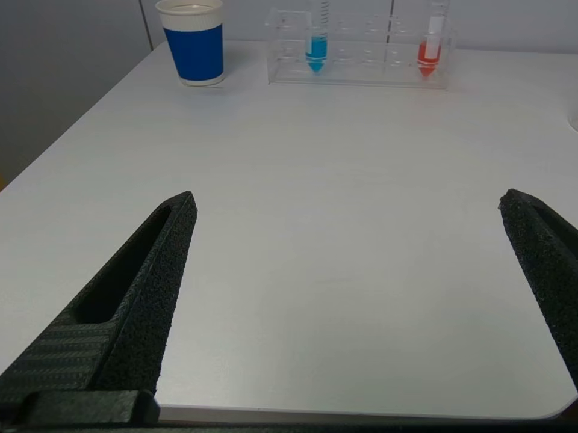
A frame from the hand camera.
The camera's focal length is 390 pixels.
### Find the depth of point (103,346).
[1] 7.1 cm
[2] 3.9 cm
[1]

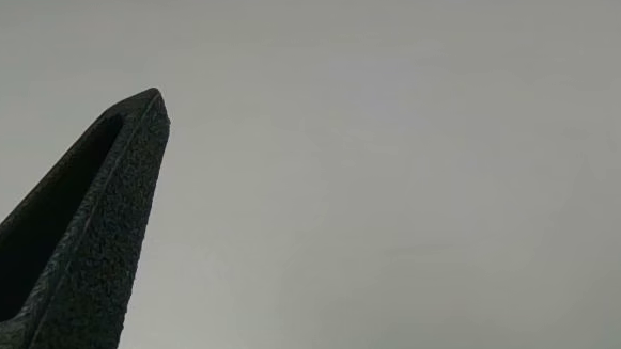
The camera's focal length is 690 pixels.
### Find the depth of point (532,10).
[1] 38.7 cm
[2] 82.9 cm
[1]

